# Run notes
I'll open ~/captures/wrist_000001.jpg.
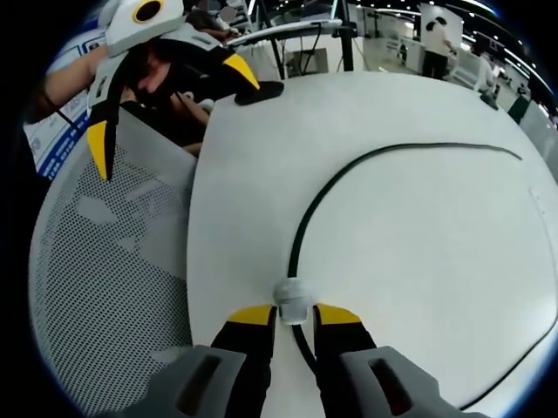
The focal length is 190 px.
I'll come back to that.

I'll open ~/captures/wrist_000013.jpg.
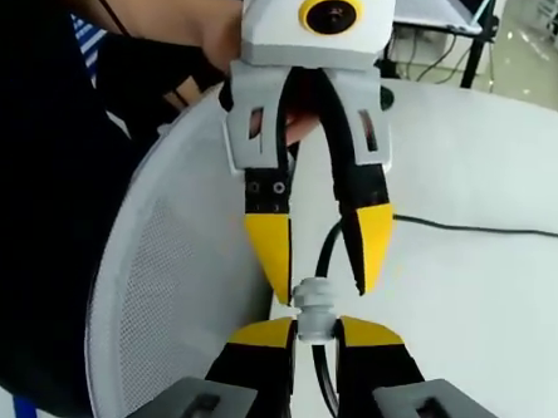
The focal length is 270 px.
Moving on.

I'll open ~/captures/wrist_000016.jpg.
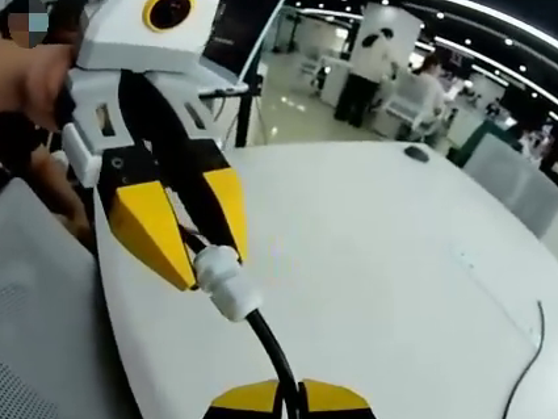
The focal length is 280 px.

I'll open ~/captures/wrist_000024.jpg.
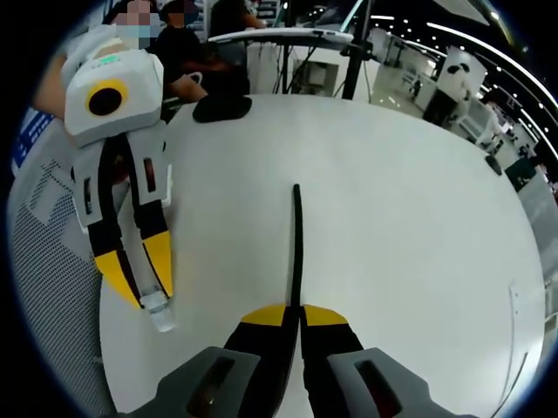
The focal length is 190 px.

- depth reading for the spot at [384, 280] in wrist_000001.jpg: 12.2 cm
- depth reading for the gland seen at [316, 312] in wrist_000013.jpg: 11.5 cm
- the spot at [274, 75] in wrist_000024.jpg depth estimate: 111.3 cm
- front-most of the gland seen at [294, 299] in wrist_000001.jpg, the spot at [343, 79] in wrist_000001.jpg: the gland seen at [294, 299] in wrist_000001.jpg
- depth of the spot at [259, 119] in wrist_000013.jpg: 13.1 cm
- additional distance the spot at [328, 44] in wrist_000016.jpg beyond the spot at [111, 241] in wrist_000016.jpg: 437.7 cm
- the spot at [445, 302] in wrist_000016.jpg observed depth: 37.7 cm
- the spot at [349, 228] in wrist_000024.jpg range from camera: 16.0 cm
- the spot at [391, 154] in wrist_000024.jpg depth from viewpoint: 23.0 cm
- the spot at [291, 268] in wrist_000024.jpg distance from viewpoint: 13.9 cm
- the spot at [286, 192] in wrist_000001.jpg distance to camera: 17.8 cm
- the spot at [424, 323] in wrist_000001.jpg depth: 9.5 cm
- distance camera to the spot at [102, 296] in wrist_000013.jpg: 19.1 cm
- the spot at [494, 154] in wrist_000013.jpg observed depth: 34.4 cm
